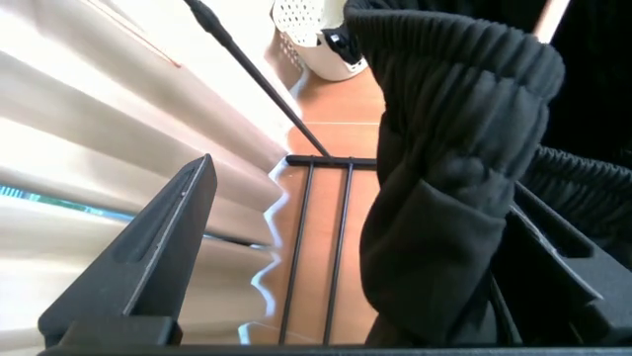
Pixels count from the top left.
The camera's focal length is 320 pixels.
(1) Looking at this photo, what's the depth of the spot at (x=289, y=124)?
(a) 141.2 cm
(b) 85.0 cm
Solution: a
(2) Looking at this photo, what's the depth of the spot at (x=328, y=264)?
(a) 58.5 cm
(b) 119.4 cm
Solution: b
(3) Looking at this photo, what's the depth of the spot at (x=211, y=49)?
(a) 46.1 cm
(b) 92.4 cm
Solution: b
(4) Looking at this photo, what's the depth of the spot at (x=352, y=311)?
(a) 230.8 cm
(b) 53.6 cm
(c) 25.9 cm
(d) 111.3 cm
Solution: d
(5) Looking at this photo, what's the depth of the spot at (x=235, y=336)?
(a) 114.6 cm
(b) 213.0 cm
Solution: a
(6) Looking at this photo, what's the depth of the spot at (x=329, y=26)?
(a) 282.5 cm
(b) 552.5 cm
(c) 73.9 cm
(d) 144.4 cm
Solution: d
